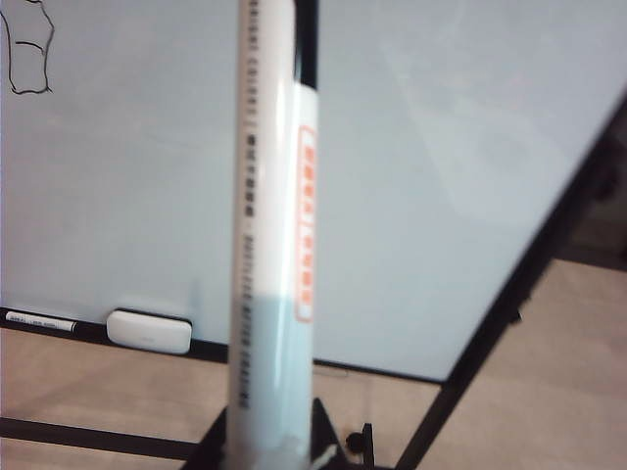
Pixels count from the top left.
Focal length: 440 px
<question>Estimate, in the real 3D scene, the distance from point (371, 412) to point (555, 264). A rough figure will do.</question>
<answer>145 cm.</answer>
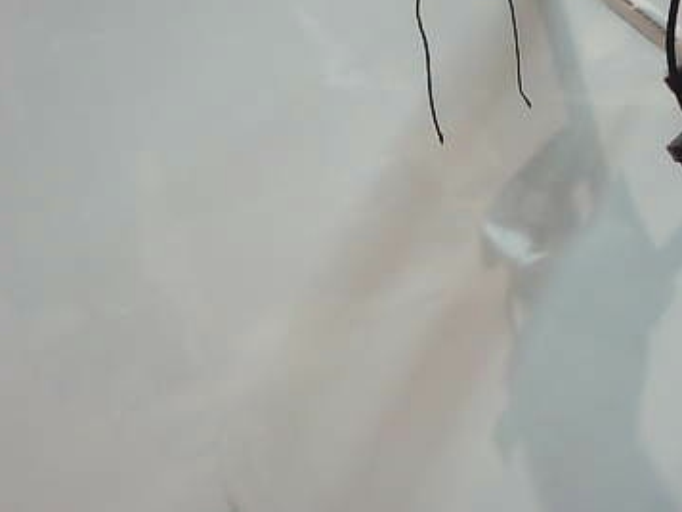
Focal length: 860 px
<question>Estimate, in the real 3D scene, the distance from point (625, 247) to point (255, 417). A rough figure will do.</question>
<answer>27 cm.</answer>
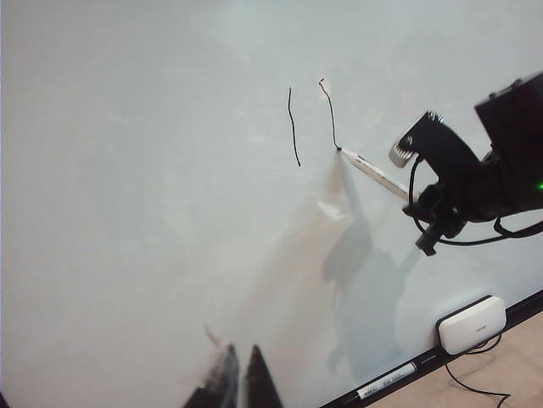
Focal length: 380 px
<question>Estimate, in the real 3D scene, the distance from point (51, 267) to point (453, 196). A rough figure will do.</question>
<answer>46 cm.</answer>
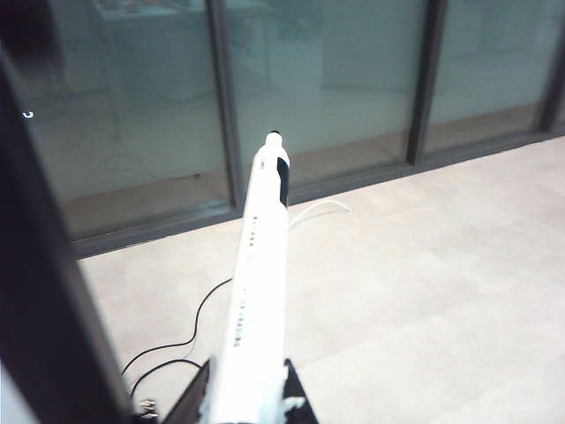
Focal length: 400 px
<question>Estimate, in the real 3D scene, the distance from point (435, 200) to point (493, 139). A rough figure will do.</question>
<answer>66 cm.</answer>
